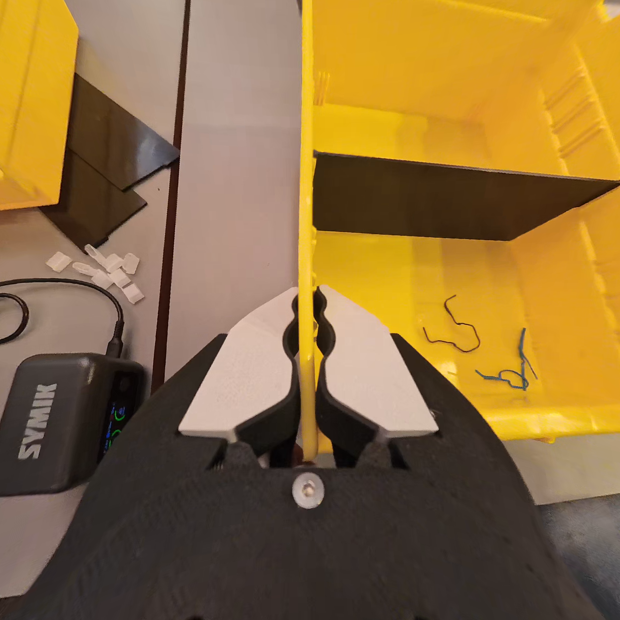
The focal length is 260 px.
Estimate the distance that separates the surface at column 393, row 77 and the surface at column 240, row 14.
280 mm
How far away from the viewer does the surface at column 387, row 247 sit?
211 mm
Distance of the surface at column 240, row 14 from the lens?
342 mm
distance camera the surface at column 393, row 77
218 mm
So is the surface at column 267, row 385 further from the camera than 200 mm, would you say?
no
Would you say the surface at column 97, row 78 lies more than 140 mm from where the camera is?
yes
